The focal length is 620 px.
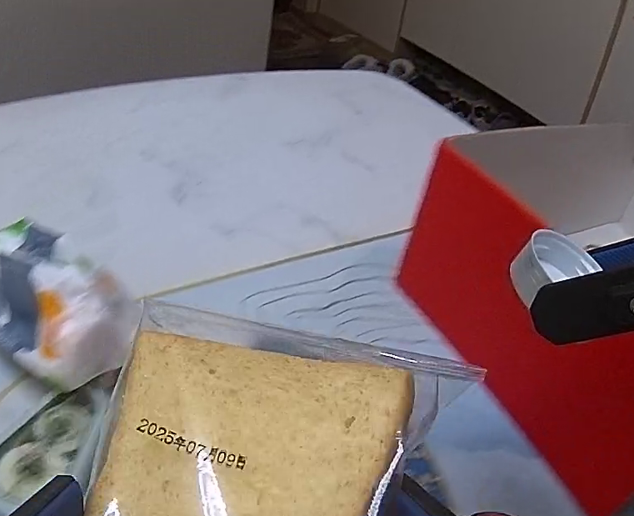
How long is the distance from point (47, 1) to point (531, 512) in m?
1.178

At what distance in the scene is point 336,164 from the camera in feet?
1.700

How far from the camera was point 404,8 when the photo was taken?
2609 mm

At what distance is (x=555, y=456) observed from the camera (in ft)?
1.014

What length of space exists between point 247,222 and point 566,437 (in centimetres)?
25.1

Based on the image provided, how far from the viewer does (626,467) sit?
0.266 m

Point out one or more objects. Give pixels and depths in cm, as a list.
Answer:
- bagged bread slice (247, 491): 13.4 cm

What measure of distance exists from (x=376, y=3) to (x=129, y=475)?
9.592 feet

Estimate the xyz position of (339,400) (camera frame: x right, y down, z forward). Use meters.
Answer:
(0.006, 0.034, 0.148)

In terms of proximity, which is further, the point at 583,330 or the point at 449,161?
the point at 449,161

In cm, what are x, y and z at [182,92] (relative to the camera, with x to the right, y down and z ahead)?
(-12.5, -16.2, 58.0)

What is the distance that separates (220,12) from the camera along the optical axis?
51.73 inches

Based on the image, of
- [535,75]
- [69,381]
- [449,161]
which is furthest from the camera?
[535,75]

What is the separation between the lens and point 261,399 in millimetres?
149

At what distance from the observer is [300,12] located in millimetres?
3144

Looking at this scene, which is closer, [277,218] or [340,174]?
[277,218]

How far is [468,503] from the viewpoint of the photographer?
11.37 inches

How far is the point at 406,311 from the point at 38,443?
233 millimetres
